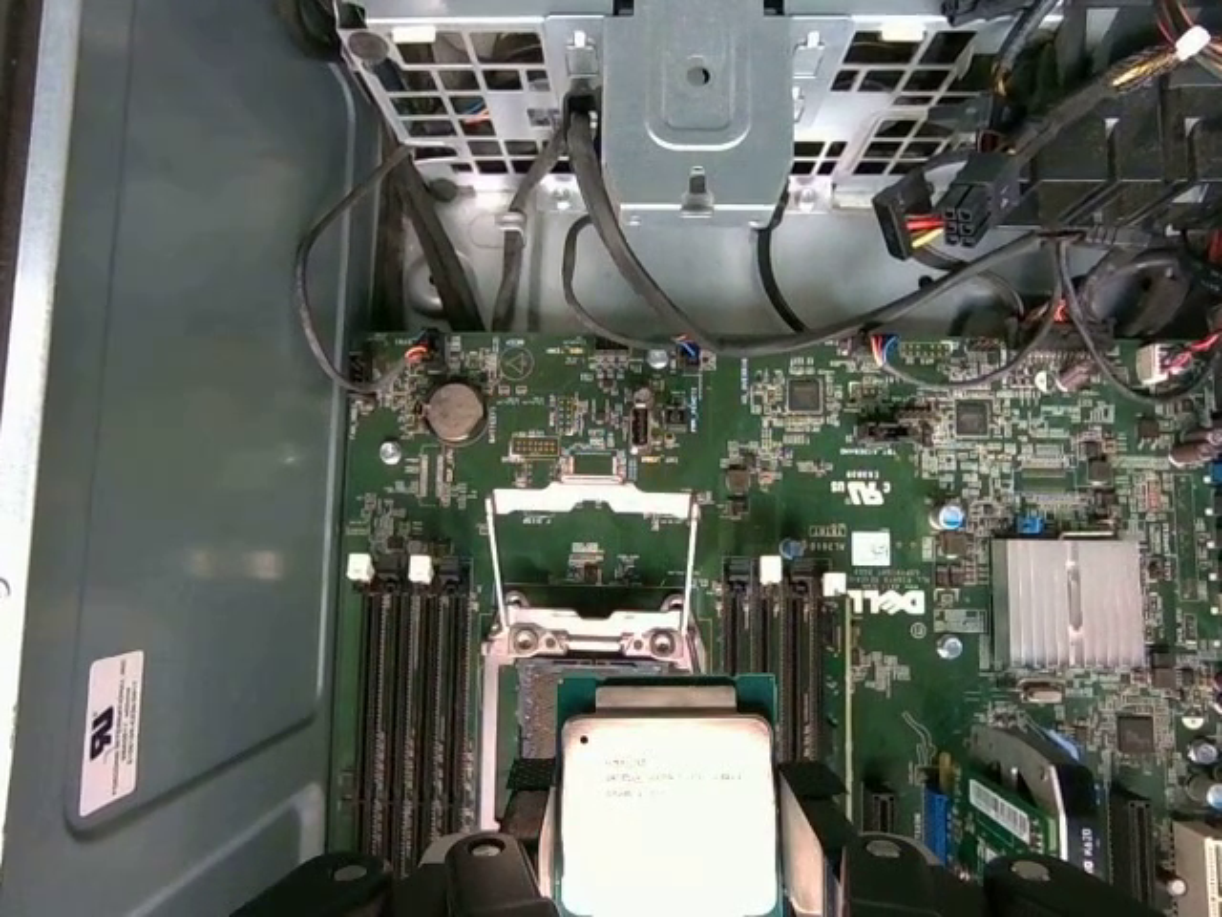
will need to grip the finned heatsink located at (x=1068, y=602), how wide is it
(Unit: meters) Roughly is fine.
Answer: 0.05 m
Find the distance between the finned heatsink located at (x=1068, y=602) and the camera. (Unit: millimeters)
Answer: 245 mm
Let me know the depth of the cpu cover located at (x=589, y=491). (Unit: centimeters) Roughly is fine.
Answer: 26 cm
